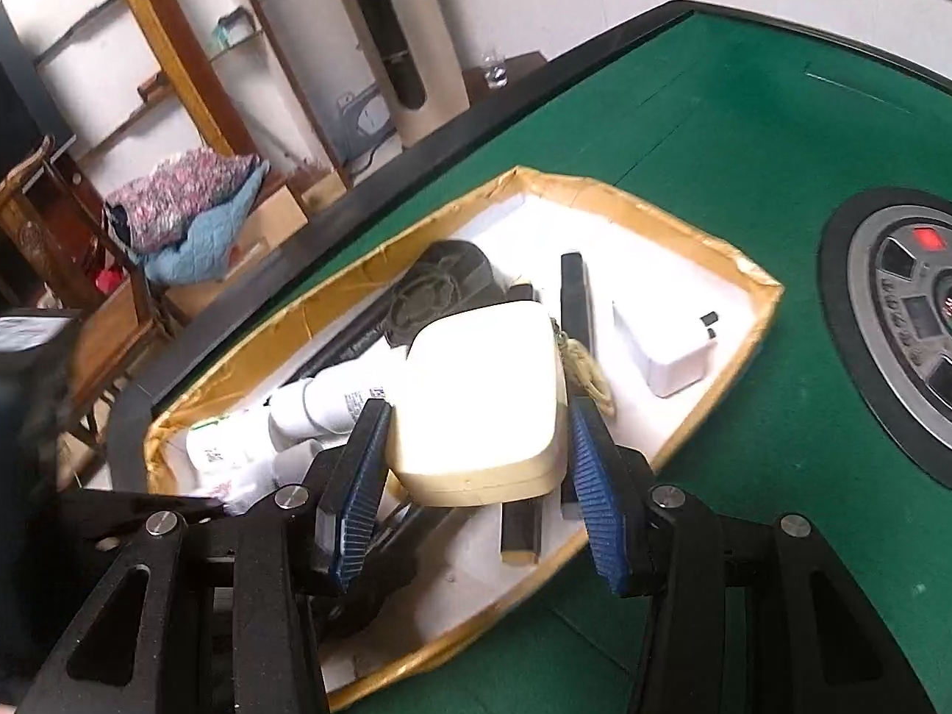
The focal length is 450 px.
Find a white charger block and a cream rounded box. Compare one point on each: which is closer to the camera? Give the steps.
White charger block: at (674, 348), depth ~ 16.3 cm
Cream rounded box: at (479, 395), depth ~ 11.1 cm
Depths: 11.1 < 16.3
Closer: cream rounded box
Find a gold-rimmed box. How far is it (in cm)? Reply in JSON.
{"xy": [692, 241], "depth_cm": 18.6}
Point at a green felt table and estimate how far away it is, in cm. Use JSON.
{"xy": [766, 131], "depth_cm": 29.1}
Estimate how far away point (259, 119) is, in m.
1.637
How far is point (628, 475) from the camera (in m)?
0.084
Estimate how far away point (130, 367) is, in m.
0.860
